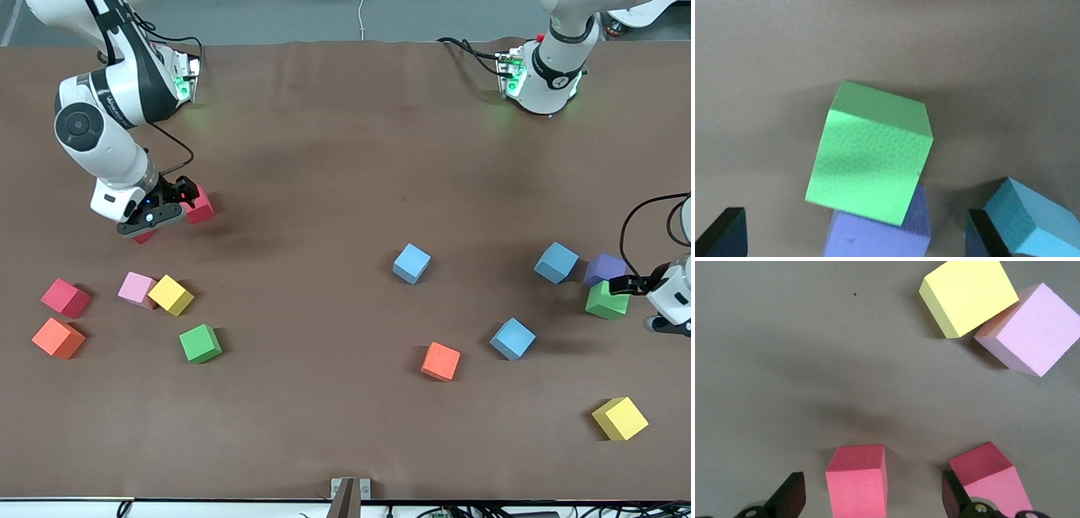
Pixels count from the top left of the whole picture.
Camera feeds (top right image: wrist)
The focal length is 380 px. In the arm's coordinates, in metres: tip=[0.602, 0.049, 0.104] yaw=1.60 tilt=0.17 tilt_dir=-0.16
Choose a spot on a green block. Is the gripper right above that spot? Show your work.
Green block: at (872, 152)
Where the gripper would land: (864, 177)
Gap right in the picture ≈ 0.005 m
Gap up in the picture ≈ 0.016 m
Picture right, in the arm's axes = (cos(yaw), sin(yaw)) = (cos(1.60), sin(1.60)) = (-0.029, 1.000)
Picture up, in the arm's axes = (-sin(yaw), cos(yaw)) = (-1.000, -0.029)
Move = gap right · picture right + gap up · picture up = 0.005 · (-0.029, 1.000) + 0.016 · (-1.000, -0.029) = (-0.016, 0.005) m
Goal = tip + move = (0.602, 0.049) + (-0.016, 0.005) = (0.586, 0.054) m
Length of the move = √((-0.016)² + 0.005²) = 0.017 m
Lined up (within 0.02 m)? 0.017 < 0.02, so yes
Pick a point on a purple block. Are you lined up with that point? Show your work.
Purple block: at (876, 256)
Where the gripper would land: (864, 177)
Gap right in the picture ≈ 0.006 m
Gap up in the picture ≈ -0.058 m
Picture right, in the arm's axes = (cos(yaw), sin(yaw)) = (cos(1.60), sin(1.60)) = (-0.029, 1.000)
Picture up, in the arm's axes = (-sin(yaw), cos(yaw)) = (-1.000, -0.029)
Move = gap right · picture right + gap up · picture up = 0.006 · (-0.029, 1.000) + (-0.058) · (-1.000, -0.029) = (0.058, 0.008) m
Goal = tip + move = (0.602, 0.049) + (0.058, 0.008) = (0.660, 0.057) m
Length of the move = √(0.058² + 0.008²) = 0.059 m
Lined up (within 0.02 m)? 0.059 ≥ 0.02, so no
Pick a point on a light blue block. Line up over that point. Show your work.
Light blue block: at (1041, 227)
Where the gripper would land: (864, 177)
Gap right in the picture ≈ 0.108 m
Gap up in the picture ≈ -0.038 m
Picture right, in the arm's axes = (cos(yaw), sin(yaw)) = (cos(1.60), sin(1.60)) = (-0.029, 1.000)
Picture up, in the arm's axes = (-sin(yaw), cos(yaw)) = (-1.000, -0.029)
Move = gap right · picture right + gap up · picture up = 0.108 · (-0.029, 1.000) + (-0.038) · (-1.000, -0.029) = (0.035, 0.109) m
Goal = tip + move = (0.602, 0.049) + (0.035, 0.109) = (0.637, 0.158) m
Length of the move = √(0.035² + 0.109²) = 0.114 m
Lined up to begin with (within 0.02 m)? 0.114 ≥ 0.02, so no
